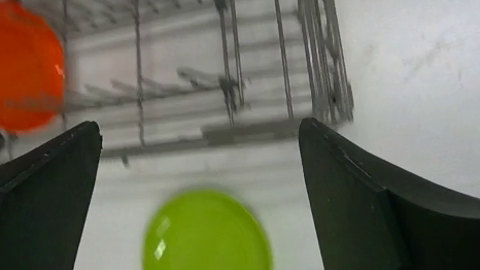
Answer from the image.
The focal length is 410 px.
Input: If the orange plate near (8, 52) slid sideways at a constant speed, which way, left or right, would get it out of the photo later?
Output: Right.
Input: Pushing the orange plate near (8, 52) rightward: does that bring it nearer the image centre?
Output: Yes.
